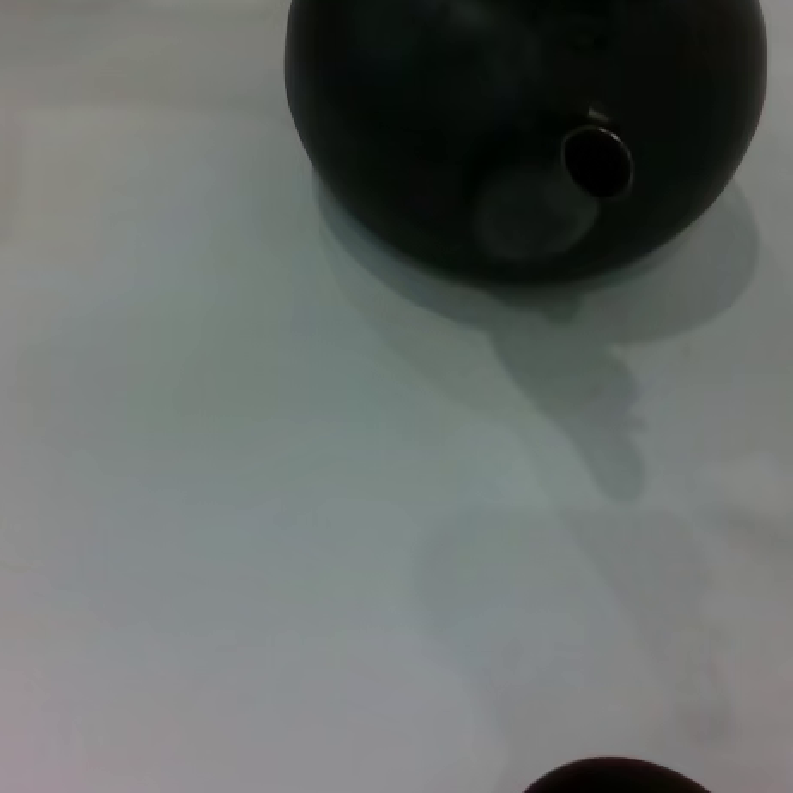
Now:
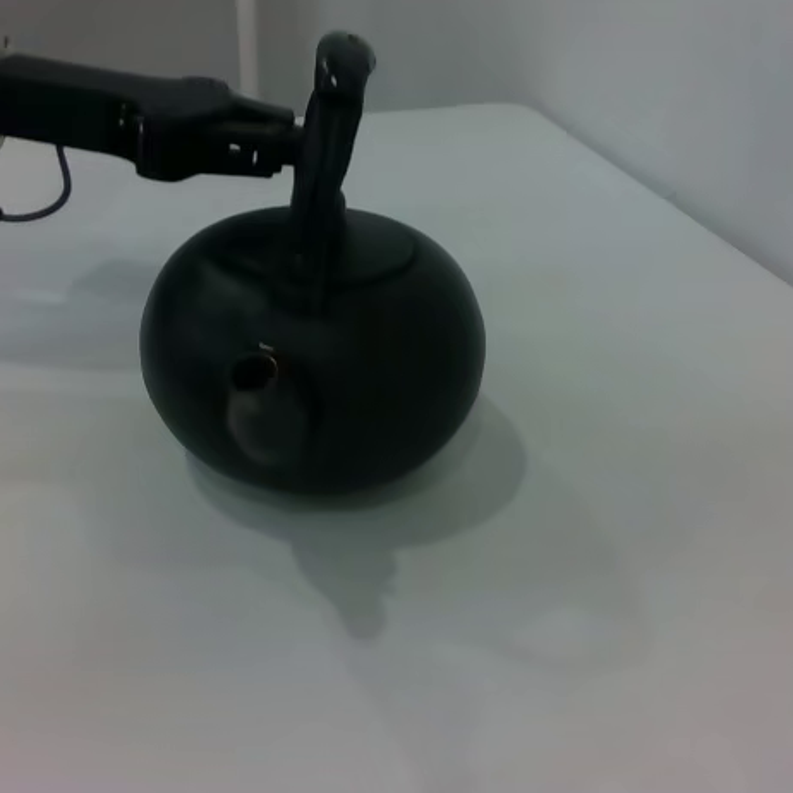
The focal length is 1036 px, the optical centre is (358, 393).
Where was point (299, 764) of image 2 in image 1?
[425, 604]
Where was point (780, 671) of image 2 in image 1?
out of view
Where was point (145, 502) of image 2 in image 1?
[279, 211]
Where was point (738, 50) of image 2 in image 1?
out of view
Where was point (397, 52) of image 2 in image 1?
out of view
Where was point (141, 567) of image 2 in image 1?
[263, 296]
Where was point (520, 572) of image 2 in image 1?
[751, 412]
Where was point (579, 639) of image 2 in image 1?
out of view
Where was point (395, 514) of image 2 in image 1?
[596, 297]
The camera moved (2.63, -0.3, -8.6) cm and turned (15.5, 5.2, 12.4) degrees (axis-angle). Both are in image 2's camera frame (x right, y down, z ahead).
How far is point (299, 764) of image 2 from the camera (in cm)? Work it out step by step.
Same point in image 1: (425, 604)
Lens distortion: small
Without the rotation = (425, 604) rotated by (-15.5, -5.2, -12.4) degrees = (413, 906)
Shift in y = 906 - 764 = 142 px
Pixels from centre = 906 - 393 = 513 px
Depth = (focal length * move down - pixels from centre * move ahead) / shift = (1036 * (-0.3) - 513 * (-8.6)) / 142 = (-310.8 - (-4411.8)) / 142 = 4101 / 142 = 28.9 cm
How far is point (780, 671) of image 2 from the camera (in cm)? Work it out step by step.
Same point in image 1: out of view, so can't triangulate
Estimated depth ≈ 31.3 cm
